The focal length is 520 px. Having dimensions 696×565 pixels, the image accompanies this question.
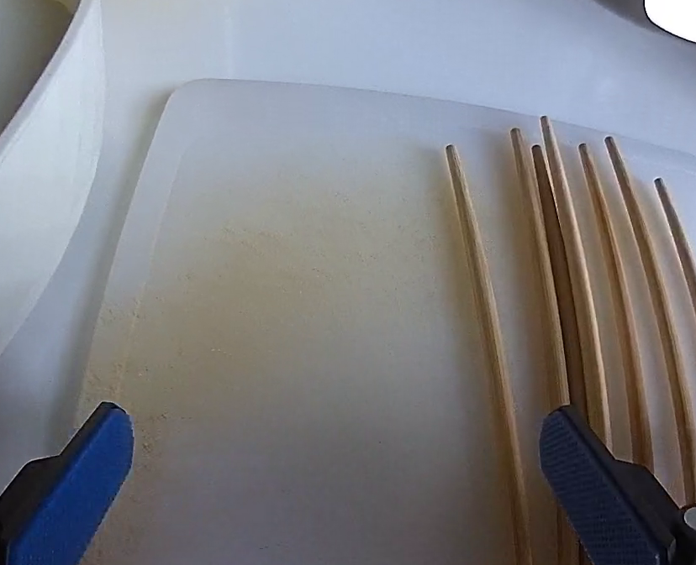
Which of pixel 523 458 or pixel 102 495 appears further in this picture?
pixel 523 458

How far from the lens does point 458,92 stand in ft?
0.746

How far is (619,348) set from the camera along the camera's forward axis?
16.6 cm

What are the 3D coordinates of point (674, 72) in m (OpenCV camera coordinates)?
(0.216, -0.135, 0.269)

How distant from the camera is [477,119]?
20.8 cm

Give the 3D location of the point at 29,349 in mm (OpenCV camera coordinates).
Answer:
(-110, 24, 154)

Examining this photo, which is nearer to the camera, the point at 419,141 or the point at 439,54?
the point at 419,141

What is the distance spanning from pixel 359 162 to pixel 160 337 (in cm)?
9.6

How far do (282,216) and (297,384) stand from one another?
0.060 m

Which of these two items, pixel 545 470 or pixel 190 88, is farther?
pixel 190 88

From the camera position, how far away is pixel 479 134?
20.4cm

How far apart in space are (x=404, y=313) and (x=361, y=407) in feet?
0.112

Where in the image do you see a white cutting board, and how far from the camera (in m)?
(304,375), 0.154 m

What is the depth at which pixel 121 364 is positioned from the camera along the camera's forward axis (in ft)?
0.489

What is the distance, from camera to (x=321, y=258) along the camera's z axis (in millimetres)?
171

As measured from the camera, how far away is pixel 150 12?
23.8 cm

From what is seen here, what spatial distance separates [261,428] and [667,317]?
5.96 inches

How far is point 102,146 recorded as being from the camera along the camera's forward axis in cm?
19.6
